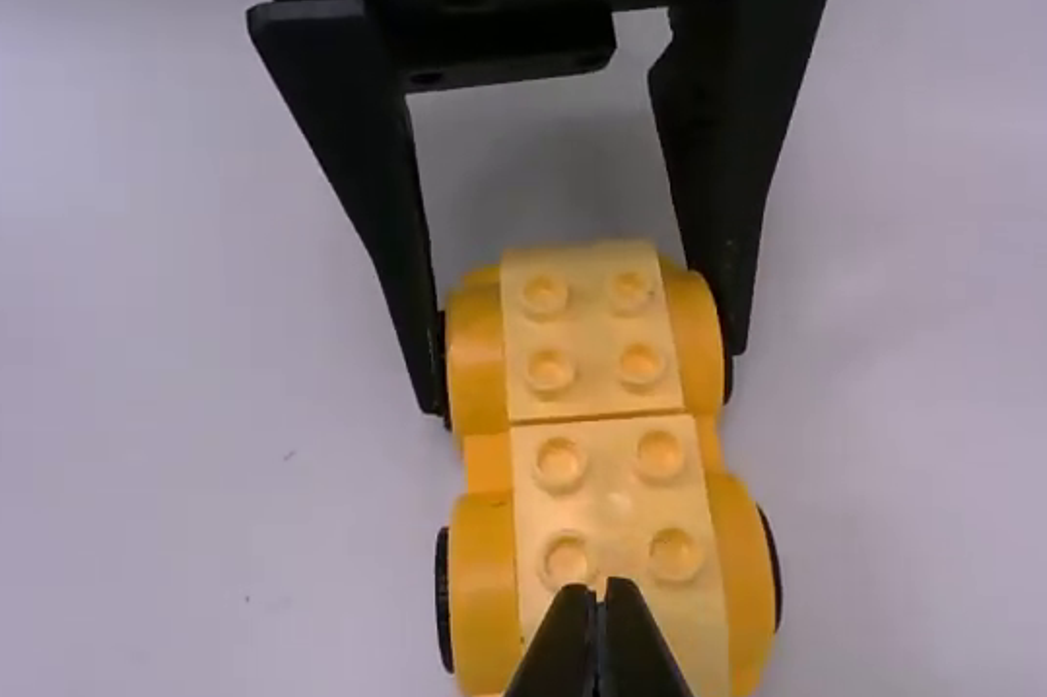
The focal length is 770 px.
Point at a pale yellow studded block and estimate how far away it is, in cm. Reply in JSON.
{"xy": [612, 497], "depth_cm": 12.6}
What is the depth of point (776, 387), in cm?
18.1
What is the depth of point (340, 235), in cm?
20.0
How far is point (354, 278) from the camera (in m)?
0.193
